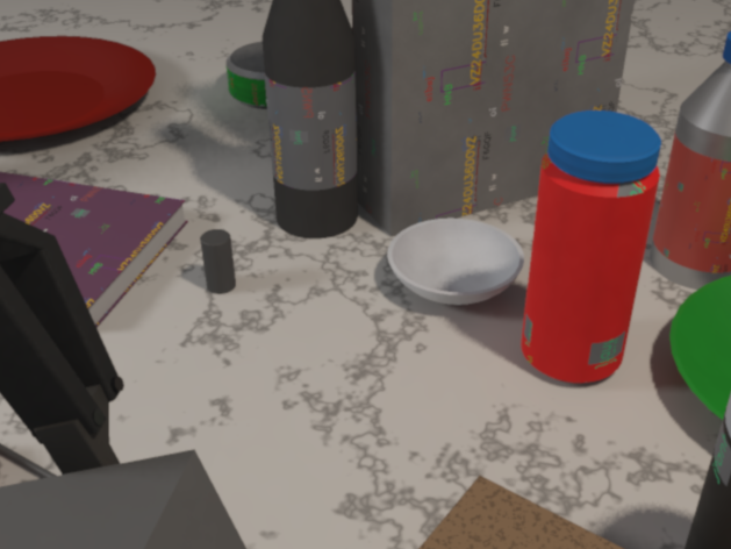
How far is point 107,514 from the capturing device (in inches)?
9.21

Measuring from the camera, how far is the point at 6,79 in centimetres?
87.2

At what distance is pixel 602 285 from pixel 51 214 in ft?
1.27

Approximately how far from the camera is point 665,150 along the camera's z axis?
0.76 m

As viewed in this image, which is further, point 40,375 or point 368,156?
point 368,156

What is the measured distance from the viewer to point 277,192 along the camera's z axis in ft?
2.12

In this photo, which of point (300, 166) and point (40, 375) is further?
point (300, 166)

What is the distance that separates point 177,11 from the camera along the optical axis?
1035 mm

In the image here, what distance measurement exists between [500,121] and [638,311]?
0.17m

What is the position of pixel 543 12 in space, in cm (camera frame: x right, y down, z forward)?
(11.9, -17.6, 60.8)

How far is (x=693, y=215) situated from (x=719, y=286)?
48 millimetres

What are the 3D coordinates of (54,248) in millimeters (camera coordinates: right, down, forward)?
(-86, -7, 254)

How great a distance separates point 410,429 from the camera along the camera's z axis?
49.5 centimetres

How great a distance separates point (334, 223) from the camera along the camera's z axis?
647 millimetres

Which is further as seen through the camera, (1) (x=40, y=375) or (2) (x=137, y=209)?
(2) (x=137, y=209)

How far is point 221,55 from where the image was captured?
3.049ft

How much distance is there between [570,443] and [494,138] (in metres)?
0.25
